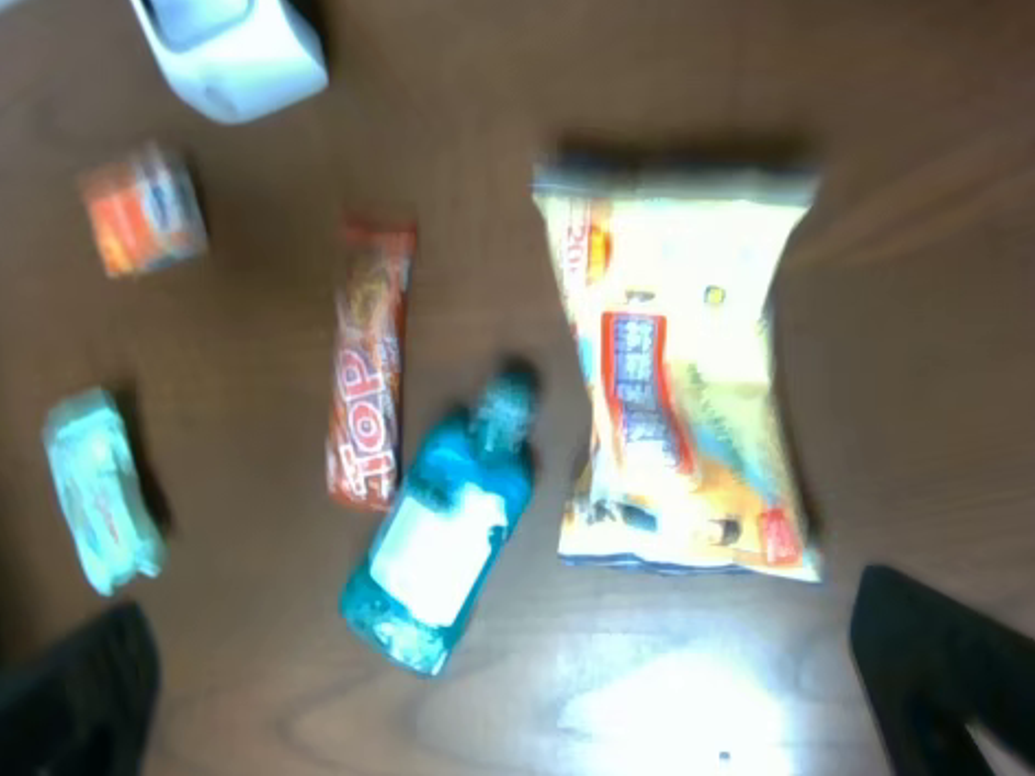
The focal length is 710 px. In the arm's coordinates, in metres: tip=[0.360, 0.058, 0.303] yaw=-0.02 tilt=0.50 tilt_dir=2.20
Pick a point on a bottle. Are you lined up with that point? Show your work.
Bottle: at (465, 492)
Spot straight below the gripper: (653, 432)
Gap right in the image ≈ -0.100 m
Gap up in the image ≈ -0.038 m
Image right, in the arm's axes = (cos(yaw), sin(yaw)) = (cos(-0.02), sin(-0.02)) = (1.000, -0.020)
Image up, in the arm's axes = (-sin(yaw), cos(yaw)) = (0.020, 1.000)
Move = gap right * image right + gap up * image up = -0.100 * (1.000, -0.020) + (-0.038) * (0.020, 1.000) = (-0.101, -0.036) m
Target = tip + move = (0.360, 0.058) + (-0.101, -0.036) = (0.259, 0.022) m
Length of the move = sqrt((-0.101)^2 + (-0.036)^2) = 0.107 m
Lined up (within 0.02 m)? 0.107 >= 0.02, so no
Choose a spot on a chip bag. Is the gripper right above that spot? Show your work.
Chip bag: at (669, 237)
Spot straight below the gripper: (653, 432)
Gap right in the image ≈ 0.007 m
Gap up in the image ≈ 0.095 m
Image right, in the arm's axes = (cos(yaw), sin(yaw)) = (cos(-0.02), sin(-0.02)) = (1.000, -0.020)
Image up, in the arm's axes = (-sin(yaw), cos(yaw)) = (0.020, 1.000)
Move = gap right * image right + gap up * image up = 0.007 * (1.000, -0.020) + 0.095 * (0.020, 1.000) = (0.009, 0.095) m
Target = tip + move = (0.360, 0.058) + (0.009, 0.095) = (0.369, 0.153) m
Length of the move = sqrt(0.009^2 + 0.095^2) = 0.095 m
Lined up (within 0.02 m)? 0.095 >= 0.02, so no
